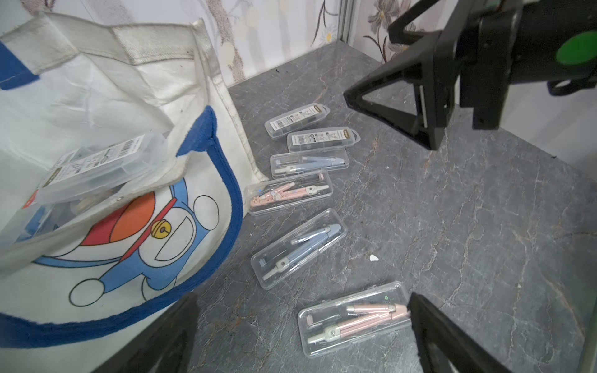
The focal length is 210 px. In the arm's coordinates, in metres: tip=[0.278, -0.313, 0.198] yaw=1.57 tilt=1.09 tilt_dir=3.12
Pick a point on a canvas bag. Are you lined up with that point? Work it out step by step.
Canvas bag: at (94, 83)
Going straight down, the gripper lands at: (297, 327)
Error right in the image ≈ -0.214 m
Error up in the image ≈ 0.189 m
Image right, in the arm's axes = (cos(yaw), sin(yaw)) = (cos(1.57), sin(1.57)) = (0.001, 1.000)
Image up, in the arm's axes = (-sin(yaw), cos(yaw)) = (-1.000, 0.001)
Move = error right × image right + error up × image up = -0.214 × (0.001, 1.000) + 0.189 × (-1.000, 0.001) = (-0.189, -0.214) m
Goal = tip + move = (0.278, -0.313) + (-0.189, -0.214) = (0.089, -0.527) m
Length of the move = √((-0.189)² + (-0.214)²) = 0.286 m
Lined up (within 0.02 m)? 0.286 ≥ 0.02, so no
